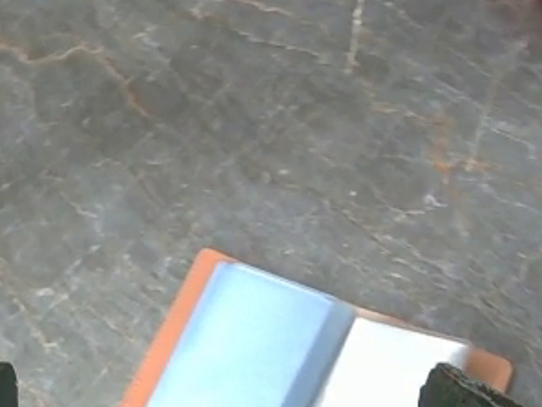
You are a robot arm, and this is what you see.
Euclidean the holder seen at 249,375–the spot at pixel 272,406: 0.7 inches.
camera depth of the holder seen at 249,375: 12.8 inches.
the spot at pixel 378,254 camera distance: 13.9 inches.
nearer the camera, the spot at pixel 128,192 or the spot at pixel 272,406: The spot at pixel 272,406.
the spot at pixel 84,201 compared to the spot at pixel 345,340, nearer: The spot at pixel 345,340.
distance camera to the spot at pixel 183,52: 17.4 inches.
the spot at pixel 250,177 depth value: 15.3 inches.
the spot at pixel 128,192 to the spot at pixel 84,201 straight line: 1.0 inches.
